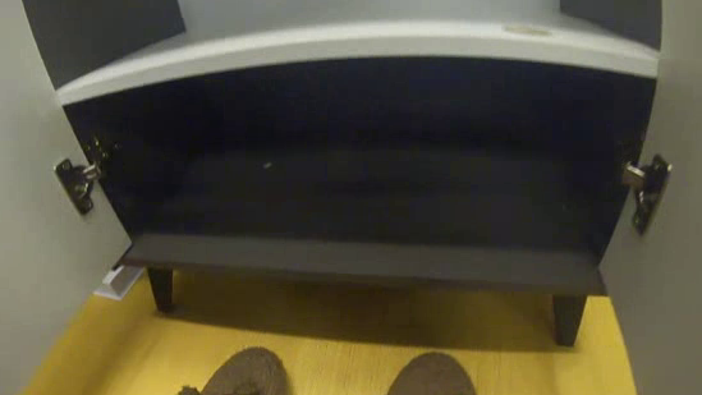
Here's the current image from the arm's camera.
Need depth of the wooden floor at (x=307, y=356) from the camera. Reply in plain English.
Answer: I'd say 38.5 centimetres.
how far between point (x=151, y=201) and point (x=329, y=0)
Reply in plain English.
Answer: They're about 35.2 centimetres apart.
Work out how far point (x=492, y=309) is from the shoe cabinet at (x=371, y=228). Reply in plain English.
Answer: Somewhere around 18.4 centimetres.
Roughly how far is the wooden floor at (x=307, y=356) from point (x=425, y=345) in the actual scene? Reply in plain English.
Answer: They're about 12.2 centimetres apart.
How far does the camera sit from the shoe cabinet at (x=371, y=228)? Reply in plain English.
Answer: Around 37.9 centimetres.
Is the distance from the camera to point (x=492, y=309) smaller than the distance from the camera to point (x=489, y=371)?
Answer: No.
